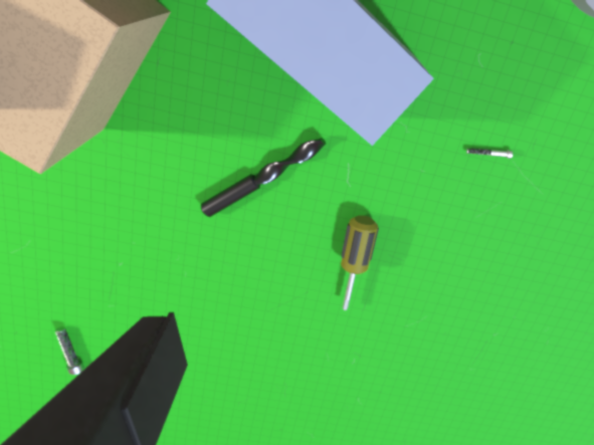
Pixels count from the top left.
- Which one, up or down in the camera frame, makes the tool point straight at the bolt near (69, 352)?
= down
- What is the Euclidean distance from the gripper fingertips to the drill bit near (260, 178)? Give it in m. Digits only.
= 0.257
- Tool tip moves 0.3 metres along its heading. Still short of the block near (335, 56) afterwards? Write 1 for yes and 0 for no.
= 0
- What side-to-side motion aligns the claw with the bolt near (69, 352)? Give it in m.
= 0.249 left
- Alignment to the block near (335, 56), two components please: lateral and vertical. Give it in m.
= 0.021 left / 0.030 up
